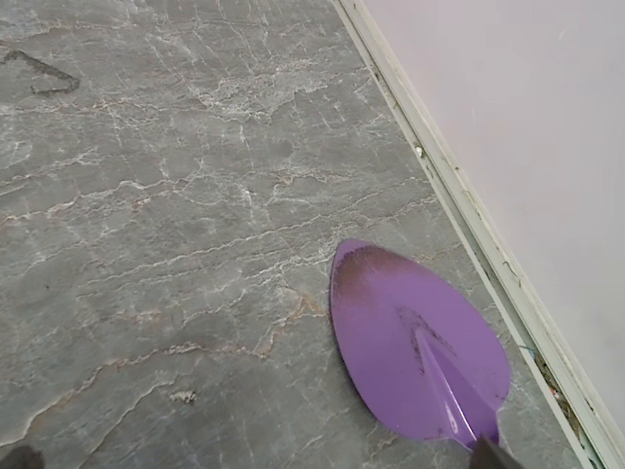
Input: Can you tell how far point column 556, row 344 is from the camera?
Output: That's 325 millimeters.
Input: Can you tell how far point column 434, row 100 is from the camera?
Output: That's 394 millimeters.
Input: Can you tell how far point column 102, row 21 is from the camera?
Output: That's 293 millimeters.
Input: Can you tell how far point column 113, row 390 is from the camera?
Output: That's 193 millimeters.
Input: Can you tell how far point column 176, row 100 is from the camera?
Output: That's 283 millimeters.
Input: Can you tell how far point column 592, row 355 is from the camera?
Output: That's 321 millimeters.
